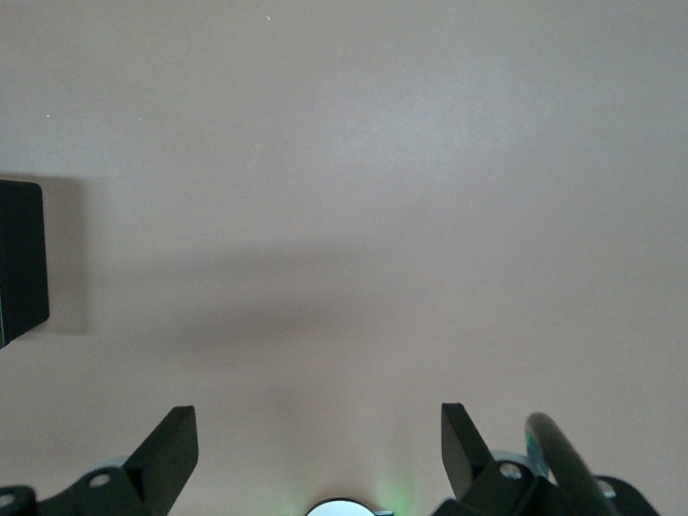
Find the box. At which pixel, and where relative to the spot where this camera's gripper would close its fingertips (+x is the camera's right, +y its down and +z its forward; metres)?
(19,259), offset (-0.454, -0.060, 0.422)

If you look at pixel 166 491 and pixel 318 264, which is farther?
pixel 318 264

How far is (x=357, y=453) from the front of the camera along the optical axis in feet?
2.323

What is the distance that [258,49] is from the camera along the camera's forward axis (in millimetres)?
591

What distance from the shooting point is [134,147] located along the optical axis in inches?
24.47

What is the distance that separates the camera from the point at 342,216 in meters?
0.633

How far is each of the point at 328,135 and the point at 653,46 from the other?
18.52 inches

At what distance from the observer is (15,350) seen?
2.255 ft

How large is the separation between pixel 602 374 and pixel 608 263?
184mm

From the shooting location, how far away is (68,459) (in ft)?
2.370

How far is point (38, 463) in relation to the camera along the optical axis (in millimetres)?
725

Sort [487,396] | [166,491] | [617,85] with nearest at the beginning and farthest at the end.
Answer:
[166,491] < [617,85] < [487,396]

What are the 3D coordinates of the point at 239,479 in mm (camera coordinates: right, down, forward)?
(-189, 386, 724)

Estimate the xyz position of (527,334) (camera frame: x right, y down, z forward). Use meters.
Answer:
(0.288, 0.120, 0.660)

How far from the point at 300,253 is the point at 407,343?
22.4cm

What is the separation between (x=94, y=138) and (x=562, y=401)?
848mm

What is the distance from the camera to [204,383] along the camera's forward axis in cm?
69.1

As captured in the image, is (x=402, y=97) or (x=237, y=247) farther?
(x=237, y=247)
